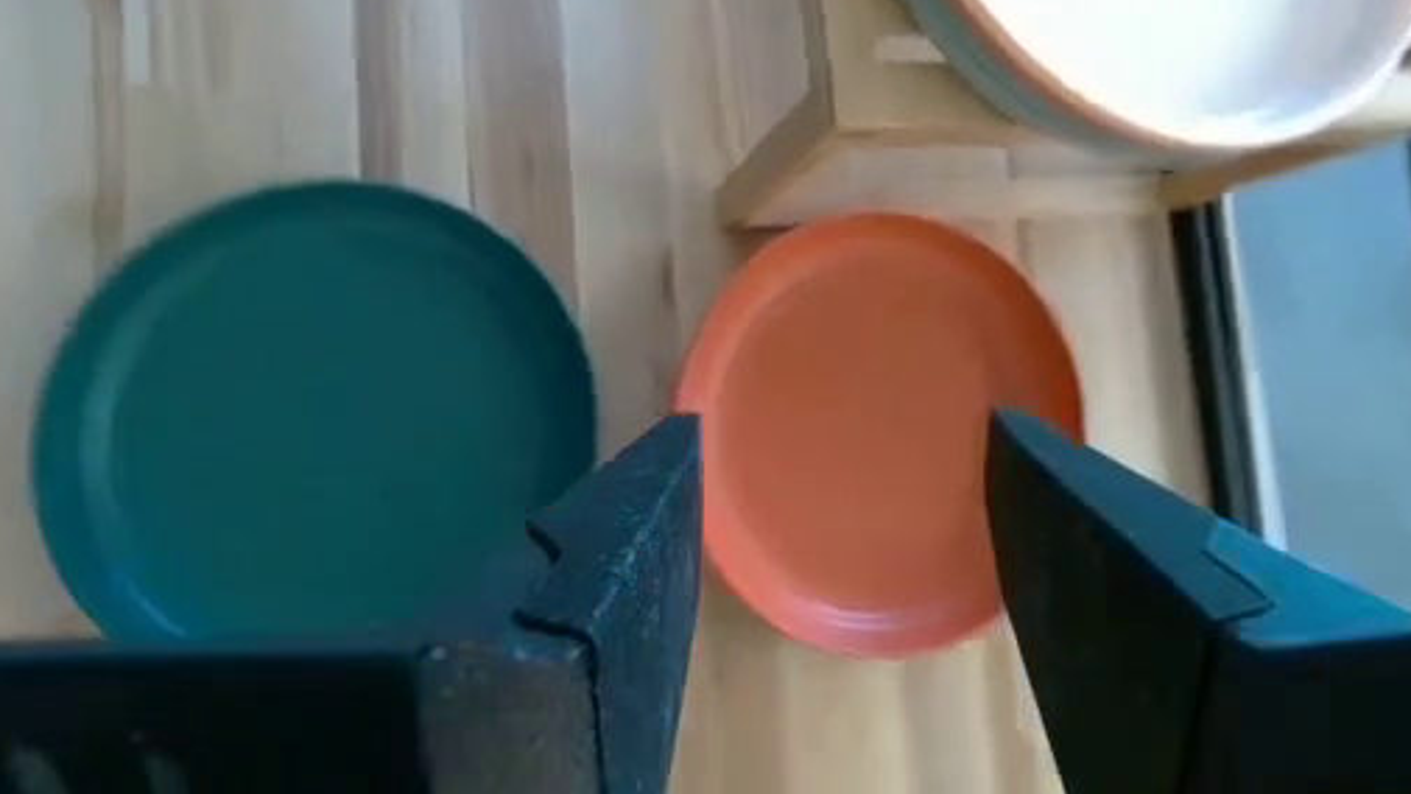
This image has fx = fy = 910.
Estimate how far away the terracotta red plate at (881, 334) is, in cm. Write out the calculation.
Physical size ≈ 19.5 cm
Edges: (778, 627), (959, 233)
Size in the image = √((959 - 778)² + (627 - 233)²) = 434 px
Depth = focal length · physical size / size in the image = 910 · 19.5 / 434 = 40.9 cm
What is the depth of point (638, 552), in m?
0.07
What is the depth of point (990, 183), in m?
0.47
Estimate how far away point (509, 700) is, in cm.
4.3
